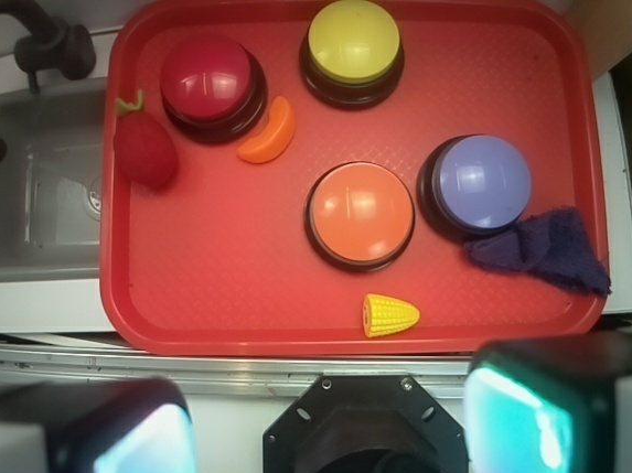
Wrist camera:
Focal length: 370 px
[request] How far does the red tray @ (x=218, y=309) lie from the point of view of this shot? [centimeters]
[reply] Somewhere near 29 cm.
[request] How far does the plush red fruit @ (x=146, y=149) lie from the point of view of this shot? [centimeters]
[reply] Somewhere near 26 cm.
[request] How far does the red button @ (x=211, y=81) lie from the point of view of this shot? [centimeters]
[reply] Somewhere near 26 cm.
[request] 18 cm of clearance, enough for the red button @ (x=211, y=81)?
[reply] Yes.
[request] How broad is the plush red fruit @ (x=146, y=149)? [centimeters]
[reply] It's about 4 cm across.
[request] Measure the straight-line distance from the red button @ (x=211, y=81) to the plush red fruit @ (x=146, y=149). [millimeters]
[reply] It's about 70 mm.
